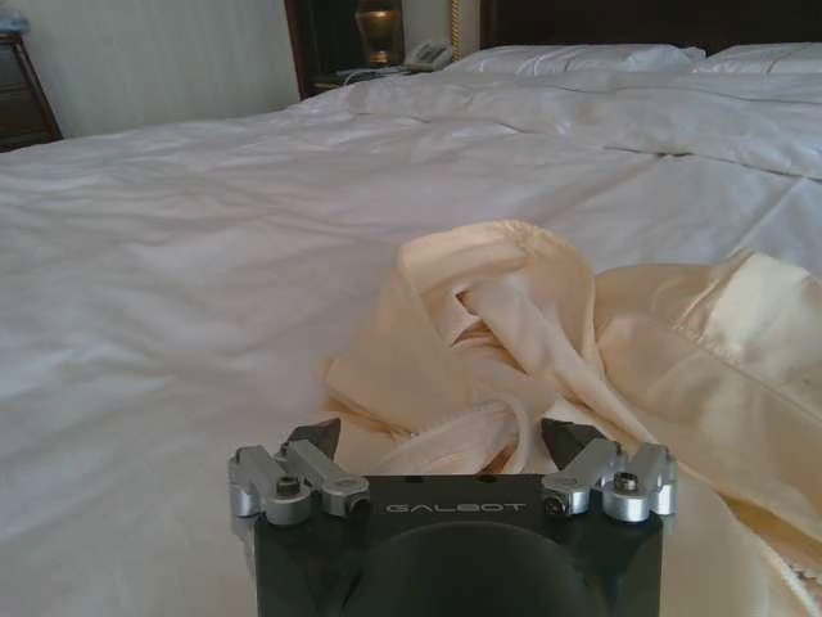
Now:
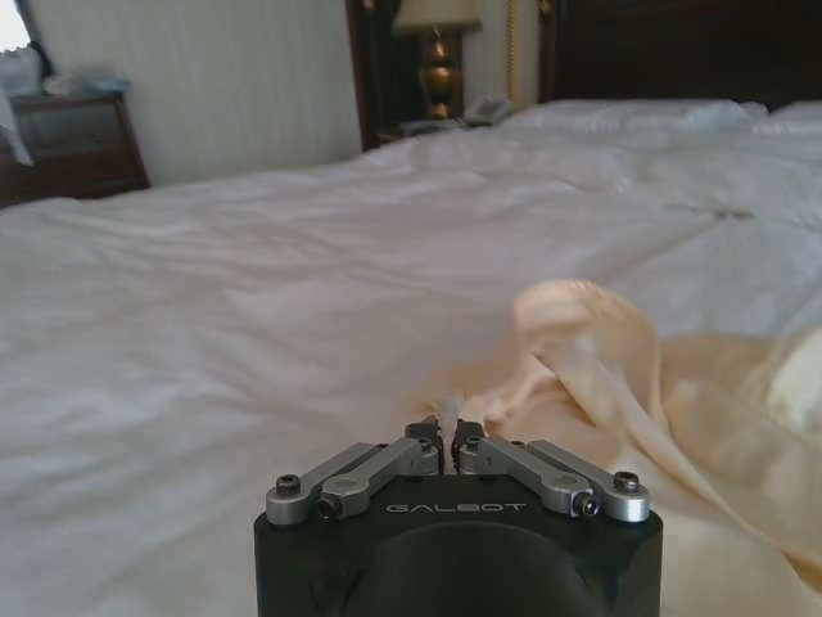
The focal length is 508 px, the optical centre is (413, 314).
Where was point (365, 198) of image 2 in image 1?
[296, 146]
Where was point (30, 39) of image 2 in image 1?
out of view
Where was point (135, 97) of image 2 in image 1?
[36, 39]
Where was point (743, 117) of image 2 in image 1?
[682, 60]
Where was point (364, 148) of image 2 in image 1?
[301, 98]
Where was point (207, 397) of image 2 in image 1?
[101, 362]
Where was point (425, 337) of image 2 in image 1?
[352, 286]
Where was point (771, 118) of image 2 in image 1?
[709, 61]
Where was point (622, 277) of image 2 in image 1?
[561, 217]
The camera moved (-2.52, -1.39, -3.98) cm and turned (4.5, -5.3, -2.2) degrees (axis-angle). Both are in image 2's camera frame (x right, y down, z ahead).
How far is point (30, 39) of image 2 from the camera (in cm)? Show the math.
Match in image 1: out of view, so can't triangulate
Estimated depth ≈ 255.3 cm
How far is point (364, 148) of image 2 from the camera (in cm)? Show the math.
Match in image 1: (301, 98)
Lens distortion: small
Corrected for the turn = (301, 98) rotated by (-4.5, 5.3, 2.2) degrees = (359, 143)
Shift in x = 359 − 364 = -5 px, too small to triangulate
Estimated depth ≈ 379.2 cm
